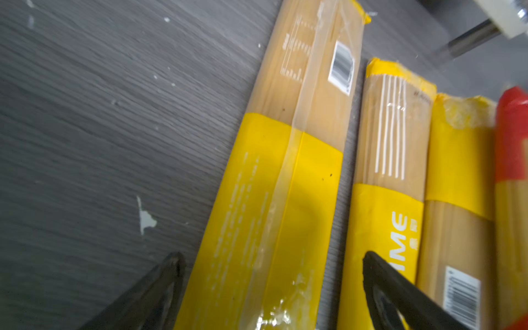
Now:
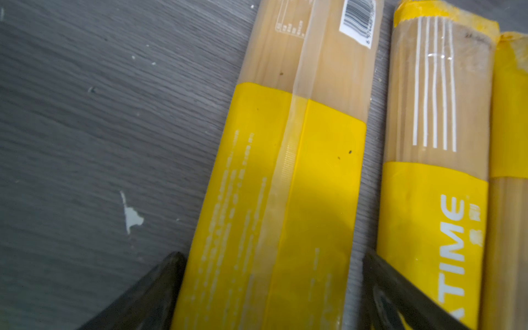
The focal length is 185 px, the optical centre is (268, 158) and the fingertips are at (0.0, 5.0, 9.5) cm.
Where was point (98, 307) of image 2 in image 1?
[109, 300]
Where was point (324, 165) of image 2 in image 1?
[311, 184]
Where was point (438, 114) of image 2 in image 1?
[393, 150]
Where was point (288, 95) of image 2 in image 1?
[288, 127]
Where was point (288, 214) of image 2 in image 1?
[283, 222]
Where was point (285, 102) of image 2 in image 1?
[286, 133]
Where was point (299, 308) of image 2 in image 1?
[288, 297]
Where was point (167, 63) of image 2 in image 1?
[185, 85]
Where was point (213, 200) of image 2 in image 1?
[225, 208]
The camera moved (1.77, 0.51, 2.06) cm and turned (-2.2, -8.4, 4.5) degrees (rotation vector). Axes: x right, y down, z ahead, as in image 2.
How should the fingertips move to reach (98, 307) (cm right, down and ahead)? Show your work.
In image 1: (109, 300)
Lens distortion: small
Corrected for the turn = (109, 300) rotated by (2.2, 8.4, -4.5) degrees = (164, 285)
Shift in x = 164 − 98 = 66 px
Pixels from centre = 164 − 268 = -104 px
Depth = (focal length × move right − pixels from centre × move ahead) ÷ shift = (185 × 1.77 − (-104) × 2.06) ÷ 66 = (327.45 − (-214.24)) ÷ 66 = 541.69 ÷ 66 = 8.2 cm
Right of the camera ≈ -7.6 cm
Down from the camera ≈ 6.2 cm
Offset = (right, down, depth) − fingertips = (-7.6, 6.2, 8.2) − (0.0, 5.0, 9.5) = (-7.6, 1.2, -1.3) cm
Between the fingers? no
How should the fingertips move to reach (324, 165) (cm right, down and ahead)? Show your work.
In image 1: (311, 184)
Lens distortion: small
Corrected for the turn = (311, 184) rotated by (2.2, 8.4, -4.5) degrees = (342, 173)
Shift in x = 342 − 324 = 18 px
Pixels from centre = 342 − 268 = 74 px
Depth = (focal length × move right − pixels from centre × move ahead) ÷ shift = (185 × 1.77 − 74 × 2.06) ÷ 18 = (327.45 − 152.44) ÷ 18 = 175.01 ÷ 18 = 9.7 cm
Right of the camera = (x − centre x) × depth ÷ focal length = (324 − 268) × 9.7 ÷ 185 = 2.9 cm
Down from the camera = (y − centre y) × depth ÷ focal length = (165 − 158) × 9.7 ÷ 185 = 0.4 cm
Offset = (right, down, depth) − fingertips = (2.9, 0.4, 9.7) − (0.0, 5.0, 9.5) = (2.9, -4.6, 0.2) cm
Between the fingers? no
